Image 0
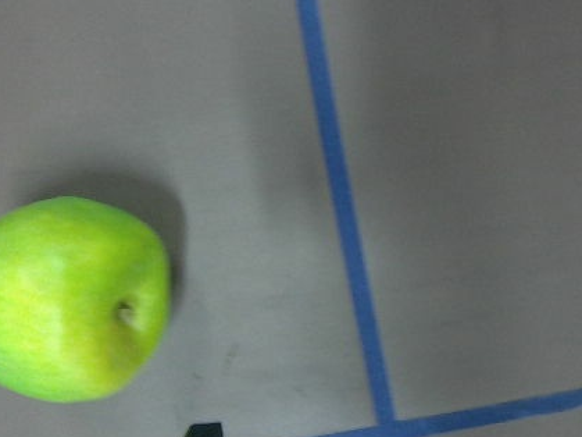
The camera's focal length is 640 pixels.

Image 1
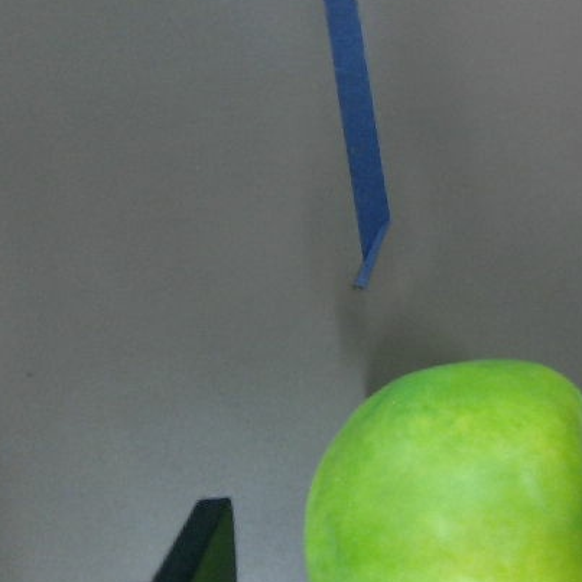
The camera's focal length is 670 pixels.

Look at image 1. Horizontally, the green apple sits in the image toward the right.
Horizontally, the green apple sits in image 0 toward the left.
